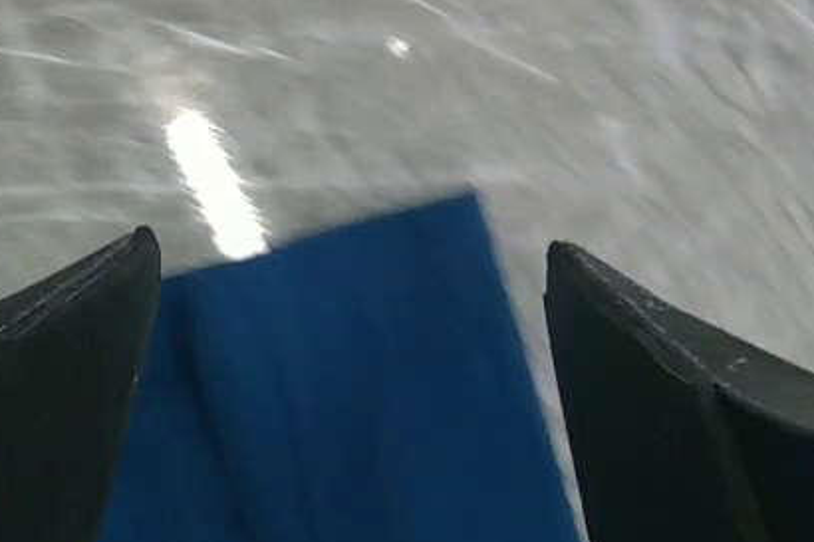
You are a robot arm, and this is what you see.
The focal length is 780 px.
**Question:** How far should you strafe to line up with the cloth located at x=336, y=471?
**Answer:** left 0.7 cm

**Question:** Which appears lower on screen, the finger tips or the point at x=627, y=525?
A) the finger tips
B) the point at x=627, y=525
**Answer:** B

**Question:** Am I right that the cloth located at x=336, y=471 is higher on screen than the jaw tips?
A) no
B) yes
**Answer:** A

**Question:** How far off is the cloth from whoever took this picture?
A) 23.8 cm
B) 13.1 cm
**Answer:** A

